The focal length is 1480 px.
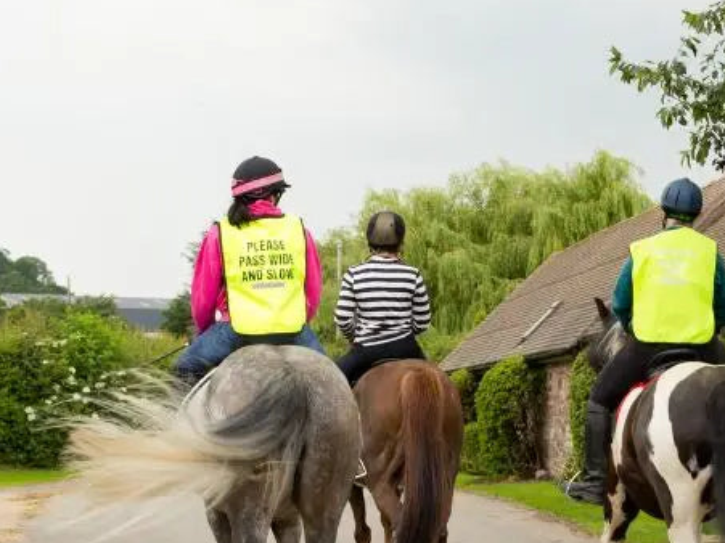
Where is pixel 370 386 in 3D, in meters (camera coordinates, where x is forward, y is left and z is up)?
(11.05, -0.06, -0.86)

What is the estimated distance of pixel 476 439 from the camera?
33730mm

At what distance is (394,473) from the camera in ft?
35.3

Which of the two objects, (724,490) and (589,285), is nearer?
(724,490)

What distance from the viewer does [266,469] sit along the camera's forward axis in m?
7.55

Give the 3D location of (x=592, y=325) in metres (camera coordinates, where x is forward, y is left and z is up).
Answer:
(29.87, -4.67, -1.09)

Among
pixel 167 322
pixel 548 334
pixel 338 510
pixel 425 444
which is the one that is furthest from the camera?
pixel 167 322

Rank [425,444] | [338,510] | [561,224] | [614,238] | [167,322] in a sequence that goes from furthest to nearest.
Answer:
[167,322] > [561,224] > [614,238] > [425,444] > [338,510]

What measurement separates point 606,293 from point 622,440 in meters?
24.2

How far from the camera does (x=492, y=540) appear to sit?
57.1ft

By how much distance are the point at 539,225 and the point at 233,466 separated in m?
45.3

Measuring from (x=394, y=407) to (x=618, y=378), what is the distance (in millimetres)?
1865

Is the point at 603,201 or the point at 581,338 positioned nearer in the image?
the point at 581,338

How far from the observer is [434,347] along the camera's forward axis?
1949 inches

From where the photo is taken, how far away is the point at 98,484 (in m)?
7.29

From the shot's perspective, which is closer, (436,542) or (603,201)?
(436,542)

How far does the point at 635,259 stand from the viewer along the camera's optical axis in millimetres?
9314

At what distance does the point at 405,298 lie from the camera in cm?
1134

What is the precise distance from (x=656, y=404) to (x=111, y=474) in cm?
326

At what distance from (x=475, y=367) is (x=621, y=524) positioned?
2822cm

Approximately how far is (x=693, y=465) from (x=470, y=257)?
44.0 m

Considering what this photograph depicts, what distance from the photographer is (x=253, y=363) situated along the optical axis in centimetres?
778

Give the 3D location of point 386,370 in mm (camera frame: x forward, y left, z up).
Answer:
(11019, -181, -737)
